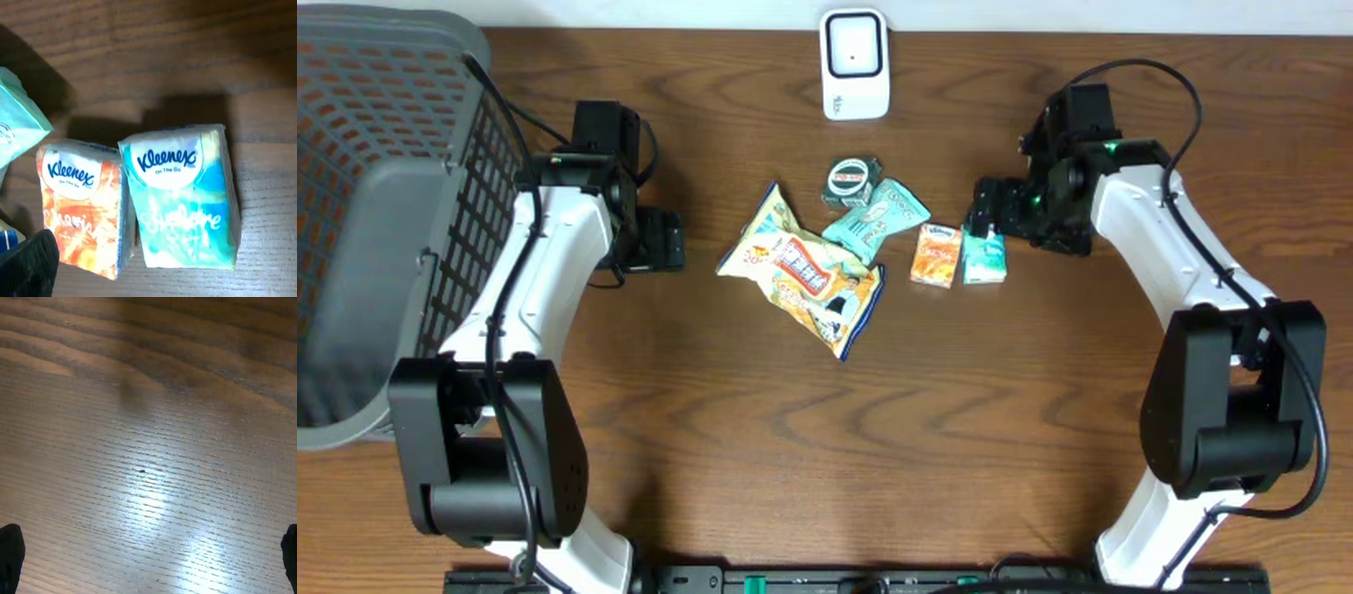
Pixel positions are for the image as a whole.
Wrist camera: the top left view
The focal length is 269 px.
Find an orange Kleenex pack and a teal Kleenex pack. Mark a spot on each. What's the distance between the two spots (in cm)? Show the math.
Orange Kleenex pack: pixel (81, 205), depth ~ 14.5 cm
Teal Kleenex pack: pixel (184, 198), depth ~ 12.8 cm
Gap in the image plane ~ 5.6 cm
Depth gap = 14.5 - 12.8 = 1.7 cm
Distance = sqrt(gap in the image plane**2 + depth gap**2) = sqrt(5.6**2 + 1.7**2) = 5.9 cm
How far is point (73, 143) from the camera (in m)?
0.154
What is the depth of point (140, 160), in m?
0.131
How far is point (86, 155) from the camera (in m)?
0.142
